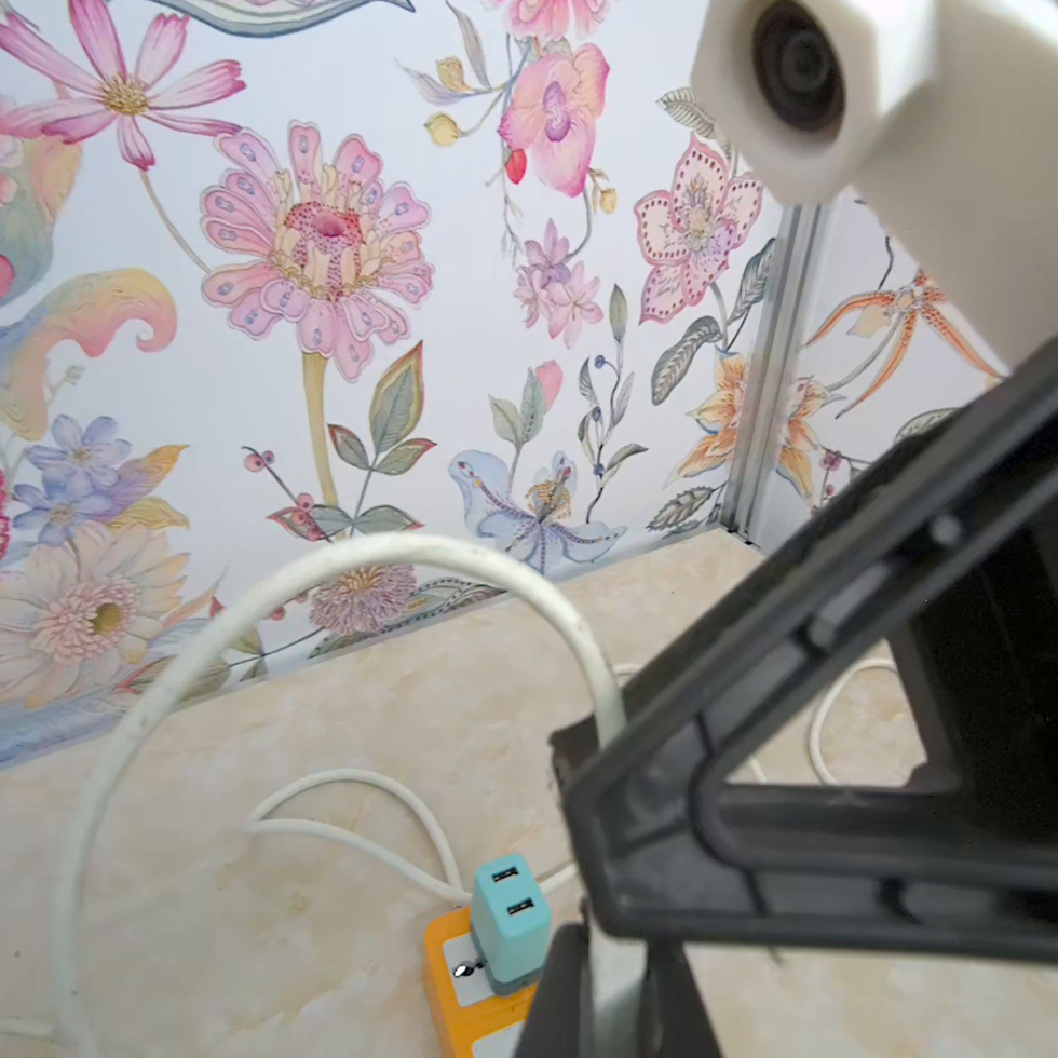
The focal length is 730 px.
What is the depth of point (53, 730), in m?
0.494
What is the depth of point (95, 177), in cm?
39.0
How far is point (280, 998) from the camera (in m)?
0.364
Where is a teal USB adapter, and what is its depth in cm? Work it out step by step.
Location: (514, 918)
Edge pixels: (472, 939), (550, 909)
Span in the image = sqrt((550 - 472)**2 + (939 - 909)**2) = 84 px
Real span ~ 4.1 cm
Distance from the camera = focal length * real span / span in the image = 730 * 4.1 / 84 = 35.6 cm
